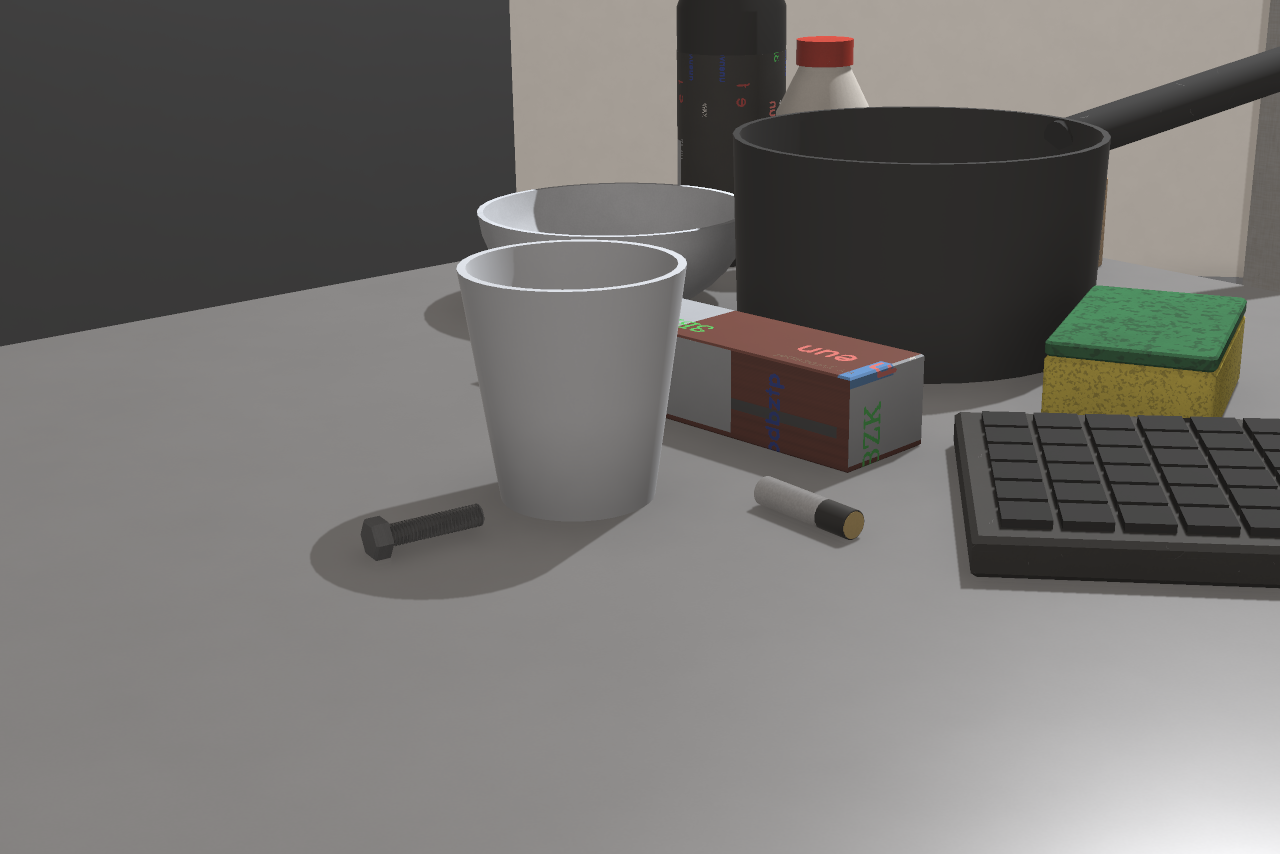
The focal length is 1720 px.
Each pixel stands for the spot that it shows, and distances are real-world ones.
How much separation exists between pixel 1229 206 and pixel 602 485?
3.993 metres

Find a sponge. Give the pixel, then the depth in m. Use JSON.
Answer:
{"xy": [1145, 354], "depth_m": 0.654}

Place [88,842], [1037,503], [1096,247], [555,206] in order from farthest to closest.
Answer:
[555,206]
[1096,247]
[1037,503]
[88,842]

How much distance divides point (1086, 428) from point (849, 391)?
0.298 feet

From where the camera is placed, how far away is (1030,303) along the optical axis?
0.738 m

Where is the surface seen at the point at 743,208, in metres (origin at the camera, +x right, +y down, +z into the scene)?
(0.047, -0.099, 0.778)

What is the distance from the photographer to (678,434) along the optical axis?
0.682 m

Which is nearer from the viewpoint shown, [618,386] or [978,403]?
[618,386]

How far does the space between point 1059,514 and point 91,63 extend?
2.732 ft

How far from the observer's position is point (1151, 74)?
419.6cm

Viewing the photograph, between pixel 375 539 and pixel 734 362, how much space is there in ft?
0.566

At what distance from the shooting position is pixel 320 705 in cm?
46.8

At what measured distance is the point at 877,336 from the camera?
73.8 cm

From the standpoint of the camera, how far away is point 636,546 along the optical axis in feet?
1.877

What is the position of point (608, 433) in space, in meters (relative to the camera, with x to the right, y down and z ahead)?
(-0.011, 0.002, 0.582)

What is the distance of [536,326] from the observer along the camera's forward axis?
56.3 centimetres

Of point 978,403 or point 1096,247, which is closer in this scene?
point 978,403

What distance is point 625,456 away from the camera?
0.589 meters

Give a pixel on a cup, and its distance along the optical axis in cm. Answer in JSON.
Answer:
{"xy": [574, 370], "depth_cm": 56.9}
